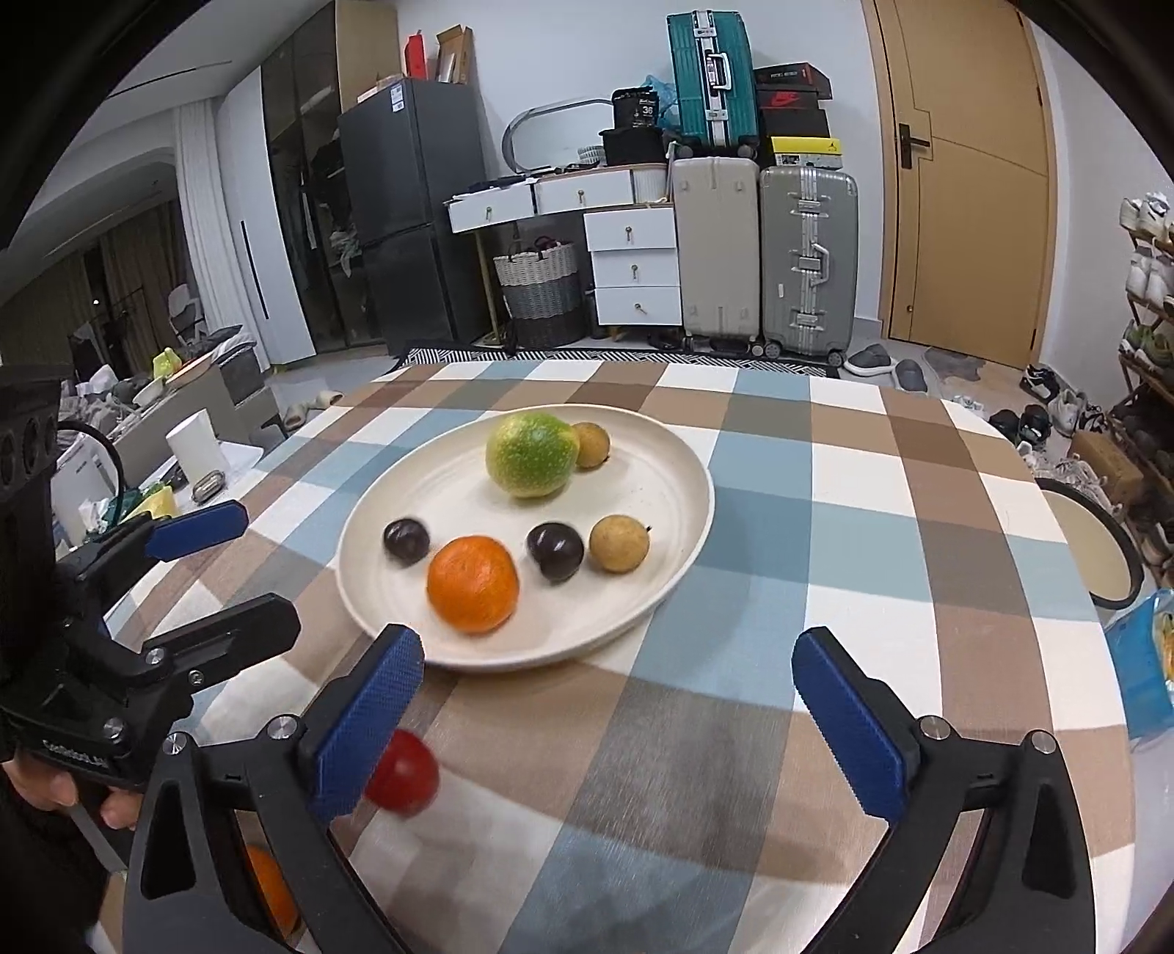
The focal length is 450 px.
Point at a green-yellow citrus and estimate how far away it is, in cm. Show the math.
Position in the image: (529, 453)
Opposite edges: (485, 455), (578, 455)
Span in pixels = 578 - 485 = 93 px
Real span ≈ 5.0 cm
Depth = focal length * real span / span in pixels = 450 * 5.0 / 93 = 24.2 cm
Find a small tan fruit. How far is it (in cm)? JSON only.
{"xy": [621, 543], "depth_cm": 19.6}
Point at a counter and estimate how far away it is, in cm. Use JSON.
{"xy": [843, 514], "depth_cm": 22.5}
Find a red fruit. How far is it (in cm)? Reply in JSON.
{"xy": [403, 770], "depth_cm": 11.8}
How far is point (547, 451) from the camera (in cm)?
23.0
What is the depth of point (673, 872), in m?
0.107
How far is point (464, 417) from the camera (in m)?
0.372
